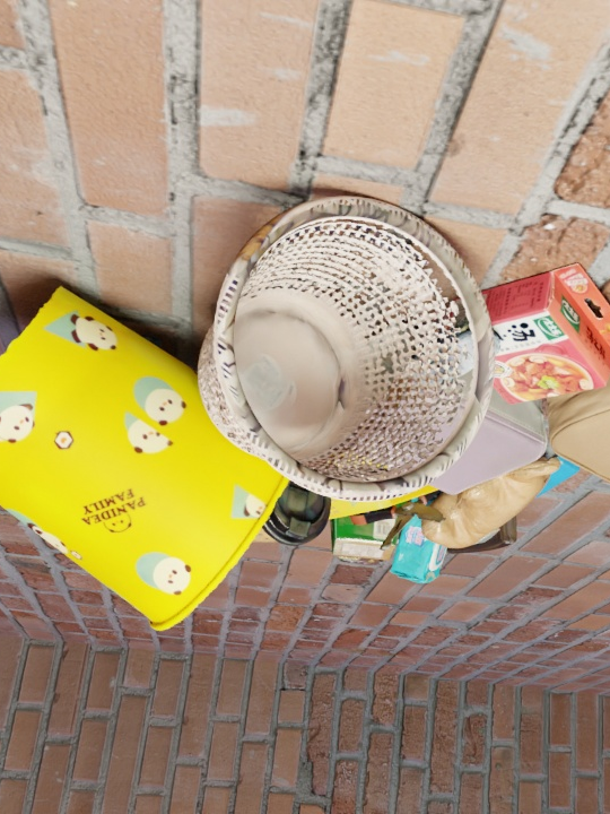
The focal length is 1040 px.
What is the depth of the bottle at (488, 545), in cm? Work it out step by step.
Endpoints: (407, 526), (517, 522)
Actual span ≈ 15.2 cm
Apparent span = sqrt((517 - 407)^2 + (526 - 522)^2) = 110 px
Depth = focal length * actual span / apparent span = 1040 * 15.2 / 110 = 143.7 cm
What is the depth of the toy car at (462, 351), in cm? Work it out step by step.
Endpoints: (436, 354), (495, 354)
Actual span ≈ 5.0 cm
Apparent span = 495 - 436 = 59 px
Depth = focal length * actual span / apparent span = 1040 * 5.0 / 59 = 88.1 cm
